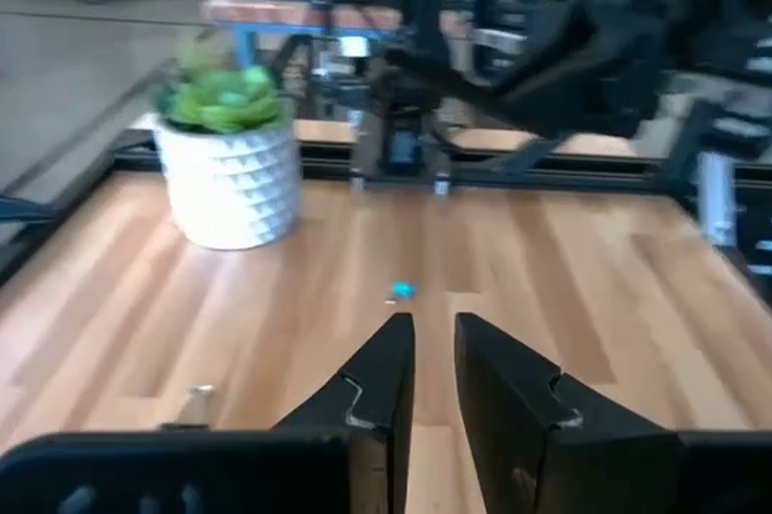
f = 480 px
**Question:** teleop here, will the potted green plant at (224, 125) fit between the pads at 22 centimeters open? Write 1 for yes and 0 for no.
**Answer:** 1

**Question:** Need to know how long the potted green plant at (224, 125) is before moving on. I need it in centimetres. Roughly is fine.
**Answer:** 20

